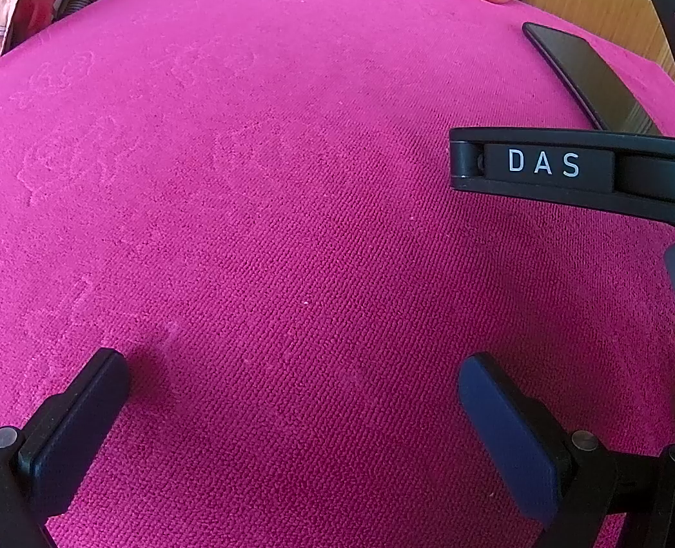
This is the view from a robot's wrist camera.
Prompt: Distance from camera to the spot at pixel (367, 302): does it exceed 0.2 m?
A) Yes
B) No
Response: B

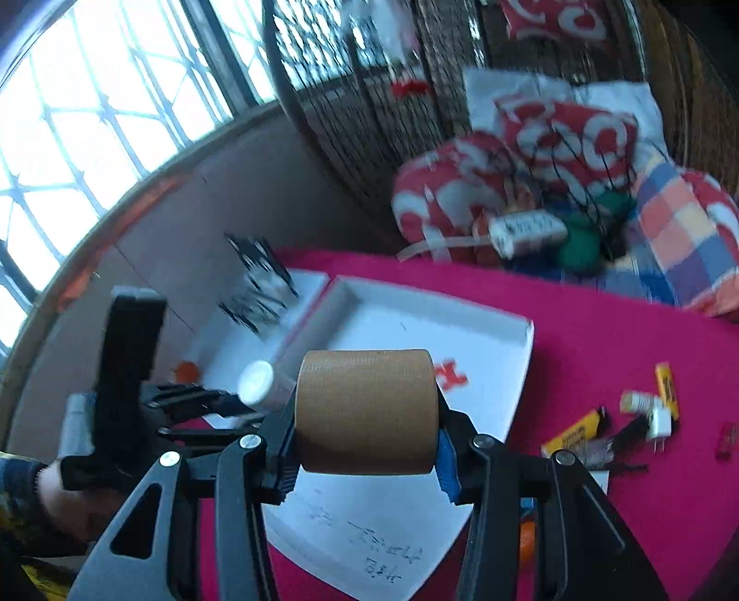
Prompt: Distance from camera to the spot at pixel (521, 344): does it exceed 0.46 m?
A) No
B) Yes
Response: A

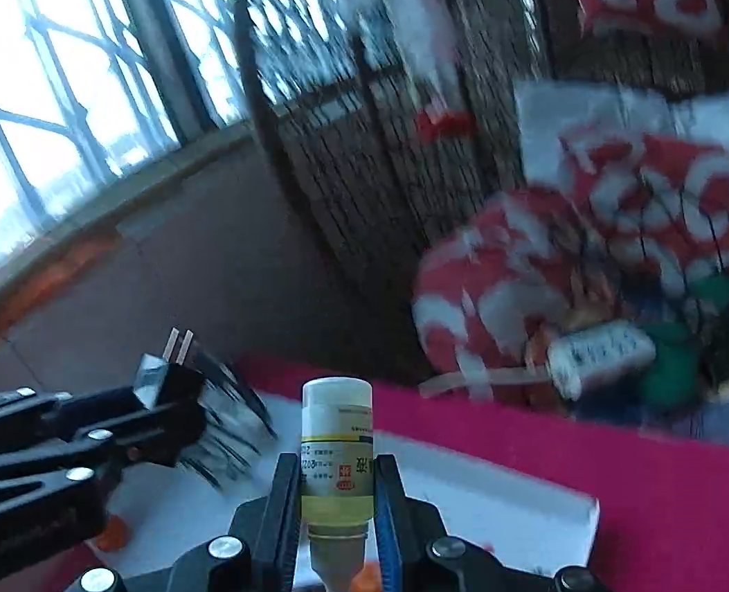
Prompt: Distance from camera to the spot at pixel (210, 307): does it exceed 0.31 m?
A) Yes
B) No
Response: A

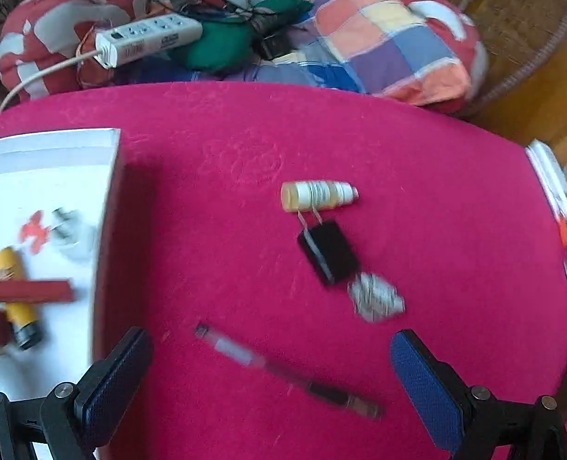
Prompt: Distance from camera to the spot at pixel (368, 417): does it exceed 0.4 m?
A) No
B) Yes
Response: A

